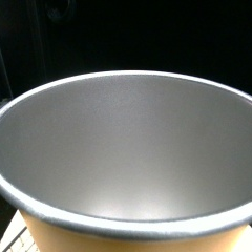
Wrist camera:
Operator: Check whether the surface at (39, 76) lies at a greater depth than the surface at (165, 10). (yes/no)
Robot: Yes
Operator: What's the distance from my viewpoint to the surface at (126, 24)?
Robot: 123 cm
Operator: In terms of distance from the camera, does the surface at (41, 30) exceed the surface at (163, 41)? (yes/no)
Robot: Yes
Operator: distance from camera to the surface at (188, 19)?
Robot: 110 cm
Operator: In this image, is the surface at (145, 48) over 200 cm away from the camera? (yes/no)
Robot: No
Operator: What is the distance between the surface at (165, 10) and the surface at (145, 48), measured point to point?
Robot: 20 cm
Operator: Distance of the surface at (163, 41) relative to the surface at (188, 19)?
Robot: 15 cm
